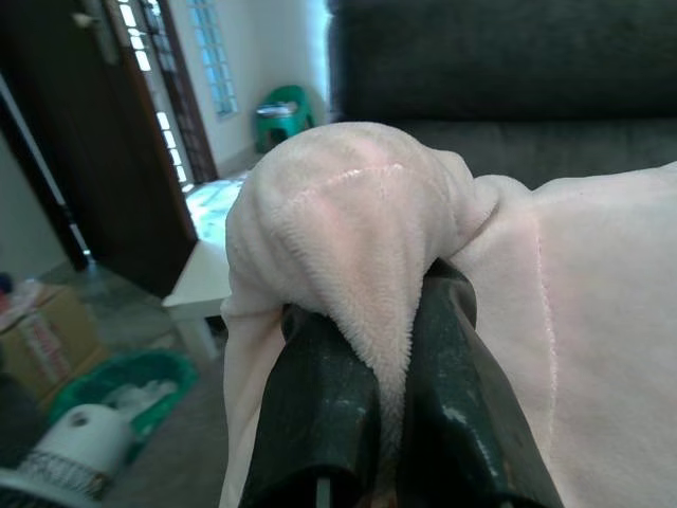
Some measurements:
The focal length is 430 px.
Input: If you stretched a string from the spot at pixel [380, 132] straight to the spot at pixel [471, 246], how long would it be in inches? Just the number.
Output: 1.8
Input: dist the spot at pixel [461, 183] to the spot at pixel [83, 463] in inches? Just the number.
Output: 25.7
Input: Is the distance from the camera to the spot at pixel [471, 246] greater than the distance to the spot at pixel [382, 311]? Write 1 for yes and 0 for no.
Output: 1
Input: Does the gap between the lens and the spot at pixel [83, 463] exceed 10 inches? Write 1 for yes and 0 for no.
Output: 1
